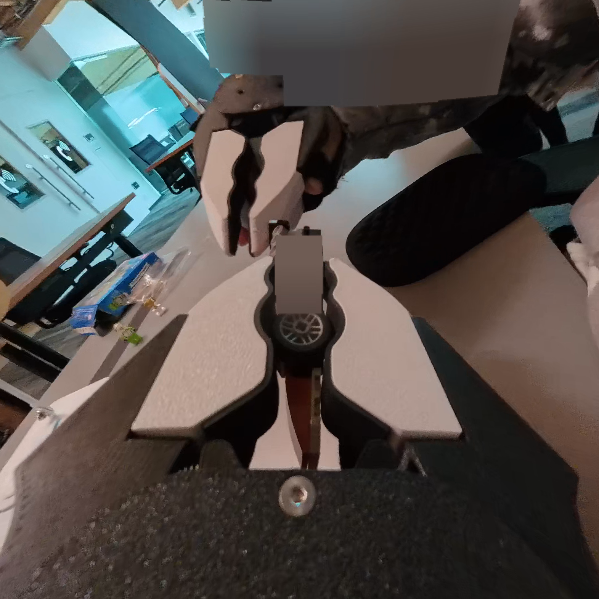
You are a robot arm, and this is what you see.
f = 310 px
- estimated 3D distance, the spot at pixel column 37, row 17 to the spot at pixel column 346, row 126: 6.8 metres
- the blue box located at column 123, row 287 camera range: 0.6 metres
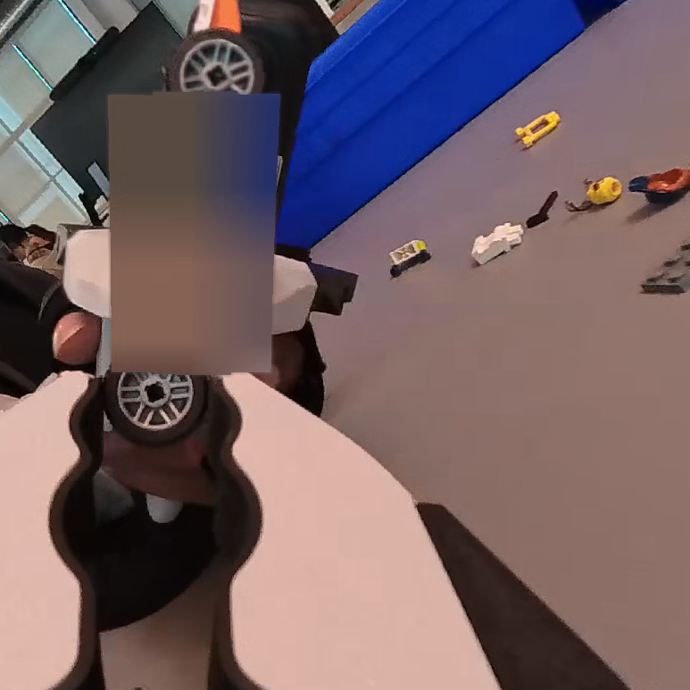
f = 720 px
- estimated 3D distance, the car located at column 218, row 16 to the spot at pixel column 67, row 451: 0.1 metres
